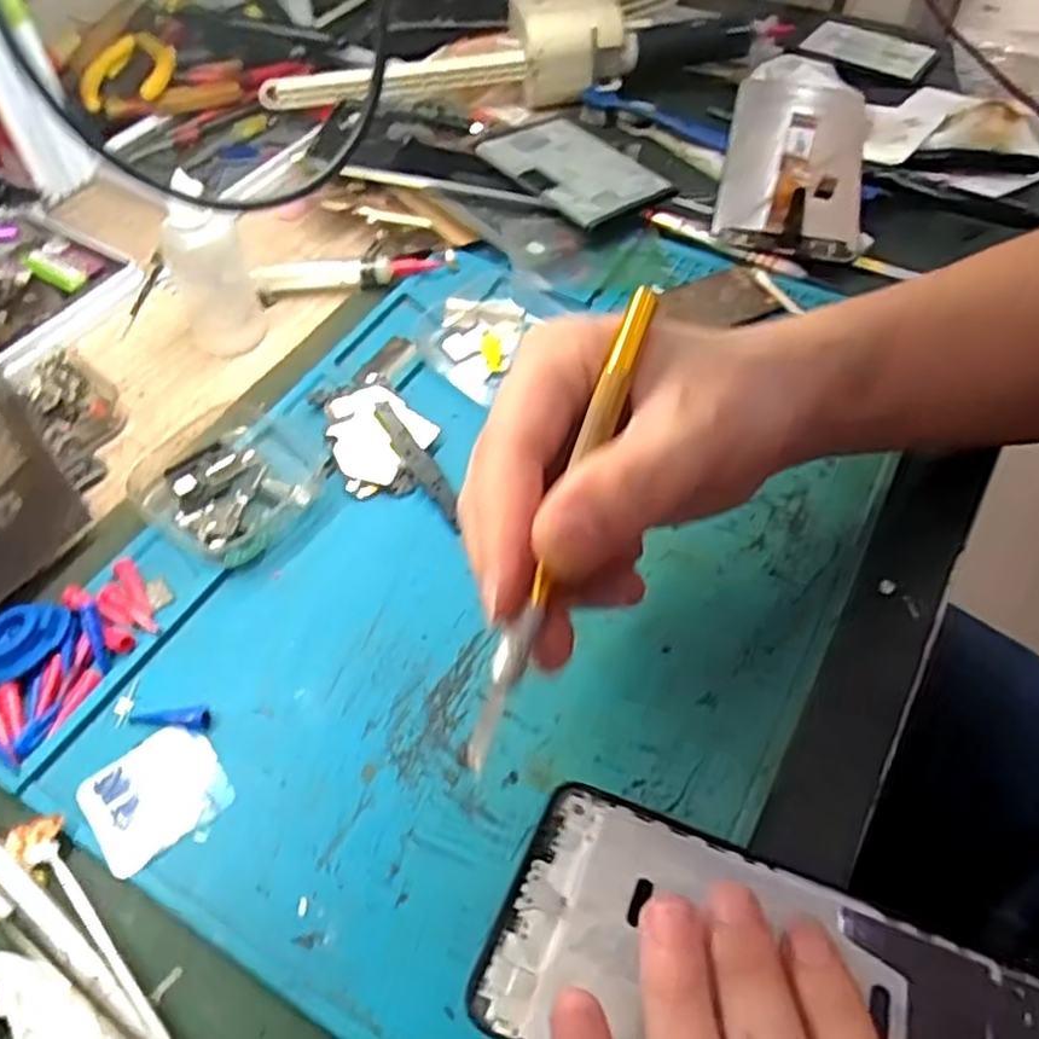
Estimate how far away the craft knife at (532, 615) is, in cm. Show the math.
Edges: (651, 289), (468, 768)
True size parallel to the image plane: about 12.7 cm
Size in the image = sqrt((651 - 468)^2 + (768 - 289)^2) = 513 px
Focal length: about 840 px
Depth = focal length * true size / size in the image = 840 * 12.7 / 513 = 20.8 cm
